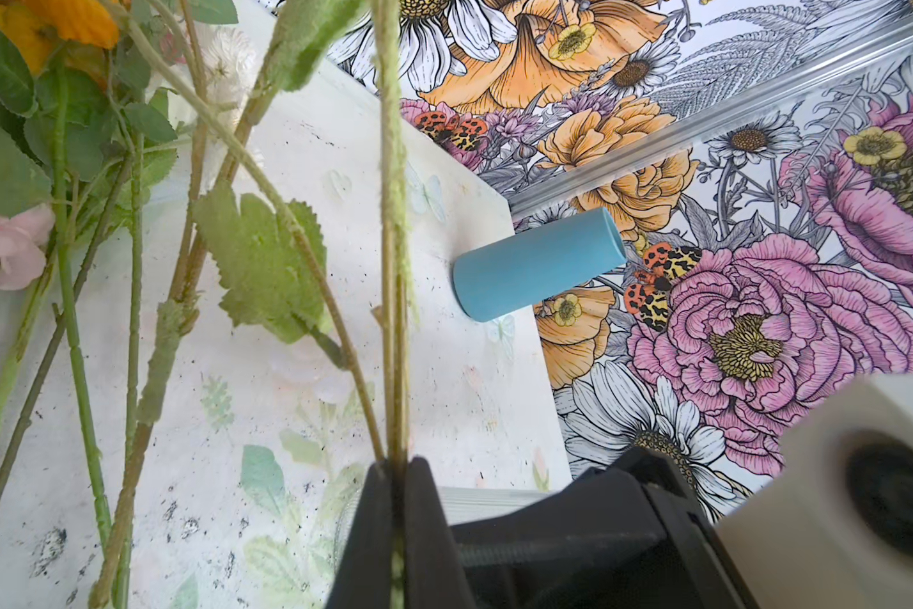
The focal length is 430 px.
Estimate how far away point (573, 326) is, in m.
0.873
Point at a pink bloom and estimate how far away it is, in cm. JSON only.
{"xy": [779, 324], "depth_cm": 67.6}
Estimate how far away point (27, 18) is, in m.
0.230
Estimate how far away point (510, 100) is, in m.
0.708
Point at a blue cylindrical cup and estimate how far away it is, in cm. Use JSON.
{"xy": [532, 265], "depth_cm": 55.5}
